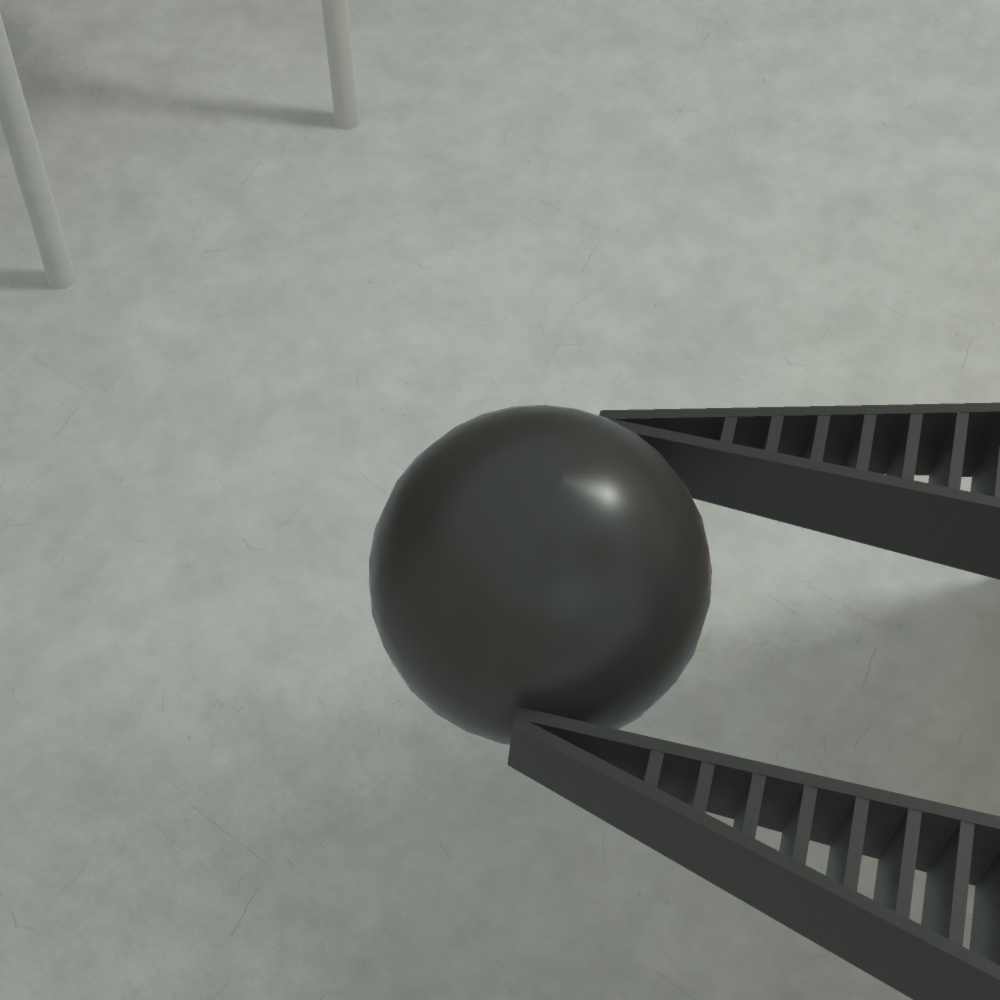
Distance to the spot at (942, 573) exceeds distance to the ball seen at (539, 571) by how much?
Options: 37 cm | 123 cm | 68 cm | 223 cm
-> 123 cm
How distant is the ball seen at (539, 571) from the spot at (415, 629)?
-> 3 cm
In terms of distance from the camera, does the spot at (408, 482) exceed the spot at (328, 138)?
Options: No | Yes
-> No
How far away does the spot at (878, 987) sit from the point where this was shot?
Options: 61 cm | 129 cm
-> 129 cm
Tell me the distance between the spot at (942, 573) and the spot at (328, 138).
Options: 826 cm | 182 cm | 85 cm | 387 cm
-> 85 cm
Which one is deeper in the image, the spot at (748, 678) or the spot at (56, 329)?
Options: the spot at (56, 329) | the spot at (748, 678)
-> the spot at (56, 329)
